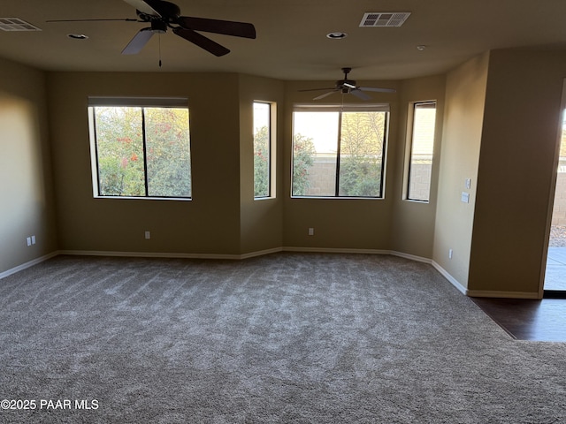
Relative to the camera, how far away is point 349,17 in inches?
109

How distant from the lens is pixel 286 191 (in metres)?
5.73

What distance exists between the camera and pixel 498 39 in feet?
10.7

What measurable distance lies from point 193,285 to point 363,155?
3.36m

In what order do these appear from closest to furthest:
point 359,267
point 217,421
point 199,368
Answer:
point 217,421 < point 199,368 < point 359,267

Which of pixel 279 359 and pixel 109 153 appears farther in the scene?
pixel 109 153

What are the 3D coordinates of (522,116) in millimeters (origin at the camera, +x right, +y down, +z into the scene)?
(2555, -1025, 3682)

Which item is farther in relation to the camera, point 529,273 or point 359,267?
point 359,267

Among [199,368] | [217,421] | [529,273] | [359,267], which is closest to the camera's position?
[217,421]

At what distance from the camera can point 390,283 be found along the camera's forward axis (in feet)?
14.2

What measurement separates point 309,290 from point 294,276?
52 centimetres

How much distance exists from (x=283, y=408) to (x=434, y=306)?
225 cm

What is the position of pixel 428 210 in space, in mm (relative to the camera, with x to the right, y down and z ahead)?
(2188, -20, 5184)

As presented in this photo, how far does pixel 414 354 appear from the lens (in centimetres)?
276

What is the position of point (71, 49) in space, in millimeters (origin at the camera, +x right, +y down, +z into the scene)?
(-2337, -1800, 3803)

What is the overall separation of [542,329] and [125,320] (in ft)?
12.9

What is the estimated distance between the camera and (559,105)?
363cm

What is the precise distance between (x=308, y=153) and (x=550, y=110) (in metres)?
3.19

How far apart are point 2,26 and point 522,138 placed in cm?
517

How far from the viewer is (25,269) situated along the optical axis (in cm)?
464

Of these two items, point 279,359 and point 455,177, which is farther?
point 455,177

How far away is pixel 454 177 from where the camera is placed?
4.46 meters

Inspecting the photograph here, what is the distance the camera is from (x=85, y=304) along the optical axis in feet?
11.8
